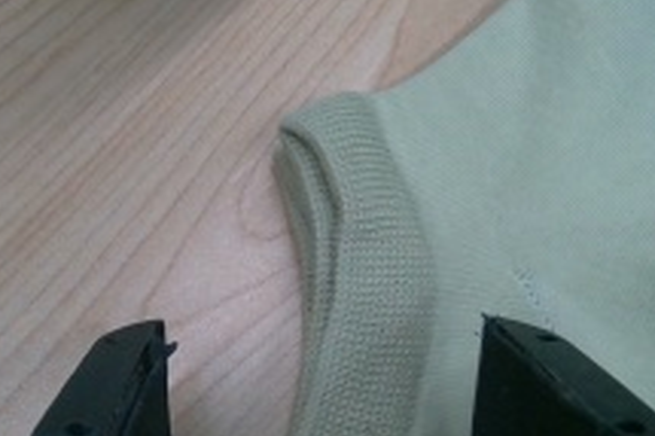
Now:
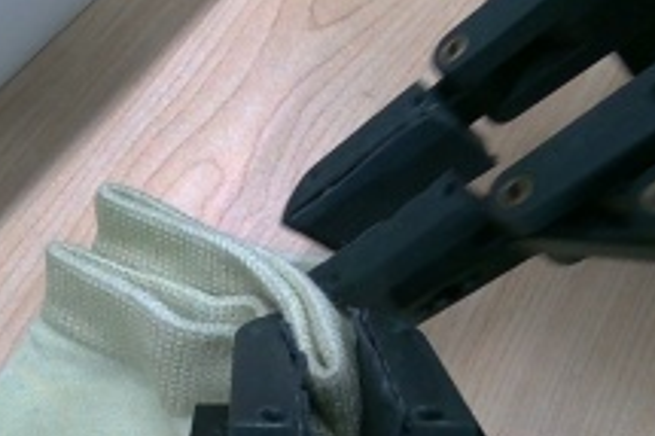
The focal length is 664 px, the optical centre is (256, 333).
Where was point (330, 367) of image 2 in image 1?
moved
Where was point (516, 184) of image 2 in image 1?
moved
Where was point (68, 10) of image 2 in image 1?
out of view
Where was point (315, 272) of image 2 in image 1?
moved
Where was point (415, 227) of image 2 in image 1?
moved
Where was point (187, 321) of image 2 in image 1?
moved
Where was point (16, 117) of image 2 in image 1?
out of view
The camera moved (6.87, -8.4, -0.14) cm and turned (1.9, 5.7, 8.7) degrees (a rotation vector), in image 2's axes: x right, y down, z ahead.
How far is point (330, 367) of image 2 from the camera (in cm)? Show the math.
In image 1: it moved, so can't triangulate
Estimated depth ≈ 8.7 cm
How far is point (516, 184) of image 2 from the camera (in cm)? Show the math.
In image 1: it moved, so can't triangulate
Estimated depth ≈ 10.6 cm
